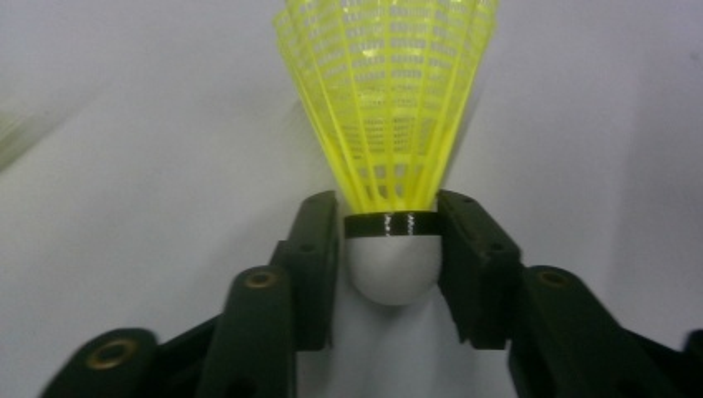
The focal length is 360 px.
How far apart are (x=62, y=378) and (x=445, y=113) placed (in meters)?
0.08

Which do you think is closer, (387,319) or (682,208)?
(387,319)

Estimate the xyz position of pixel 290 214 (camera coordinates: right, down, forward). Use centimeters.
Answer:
(-2.0, 0.5, 11.7)

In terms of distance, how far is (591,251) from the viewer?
125mm

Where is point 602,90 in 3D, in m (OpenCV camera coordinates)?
(0.112, -0.048, 0.159)

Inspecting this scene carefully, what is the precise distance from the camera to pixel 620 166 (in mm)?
142

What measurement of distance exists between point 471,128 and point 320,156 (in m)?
0.06

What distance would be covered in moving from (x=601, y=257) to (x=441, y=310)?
0.205 feet

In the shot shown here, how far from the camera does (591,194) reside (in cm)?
13.5

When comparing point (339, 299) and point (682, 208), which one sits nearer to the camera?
point (339, 299)

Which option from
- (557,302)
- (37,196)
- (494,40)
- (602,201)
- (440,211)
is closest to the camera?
(557,302)

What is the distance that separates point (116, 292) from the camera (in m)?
0.10

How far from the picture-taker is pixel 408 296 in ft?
0.27

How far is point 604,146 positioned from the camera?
145mm

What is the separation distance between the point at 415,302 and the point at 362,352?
2.2 cm

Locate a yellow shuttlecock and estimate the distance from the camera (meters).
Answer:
(390, 108), 0.077 meters

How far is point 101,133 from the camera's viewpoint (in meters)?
0.12

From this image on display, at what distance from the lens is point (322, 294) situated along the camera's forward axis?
70 mm
